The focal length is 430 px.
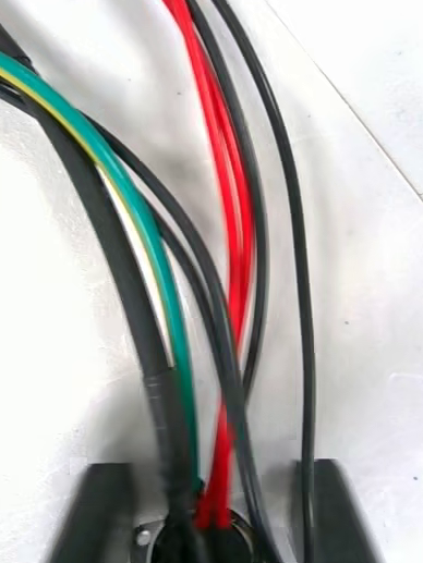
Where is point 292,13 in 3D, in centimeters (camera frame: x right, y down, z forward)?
(1.6, -5.3, 8.3)

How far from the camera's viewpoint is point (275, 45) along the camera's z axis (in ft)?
0.273

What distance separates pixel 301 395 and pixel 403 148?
5.7 centimetres

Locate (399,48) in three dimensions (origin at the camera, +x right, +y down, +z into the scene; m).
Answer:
(0.038, -0.047, 0.085)

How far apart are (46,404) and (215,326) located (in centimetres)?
4.1

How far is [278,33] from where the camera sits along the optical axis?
0.083 metres

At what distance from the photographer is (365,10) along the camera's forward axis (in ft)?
0.274

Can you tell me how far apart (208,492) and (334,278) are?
0.050 meters

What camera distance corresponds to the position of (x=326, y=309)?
0.092 m

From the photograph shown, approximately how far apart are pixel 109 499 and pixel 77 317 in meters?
0.036

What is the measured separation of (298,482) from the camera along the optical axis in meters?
0.095

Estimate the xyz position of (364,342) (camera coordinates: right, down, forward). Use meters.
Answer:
(0.034, 0.013, 0.093)

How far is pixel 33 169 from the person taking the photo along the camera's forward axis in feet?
0.283

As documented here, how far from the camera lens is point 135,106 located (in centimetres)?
8.4

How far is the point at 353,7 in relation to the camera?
8.3 cm

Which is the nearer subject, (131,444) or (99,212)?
(99,212)

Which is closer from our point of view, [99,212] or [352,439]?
[99,212]

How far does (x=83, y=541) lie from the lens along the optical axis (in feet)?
0.233

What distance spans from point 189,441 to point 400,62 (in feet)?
0.281
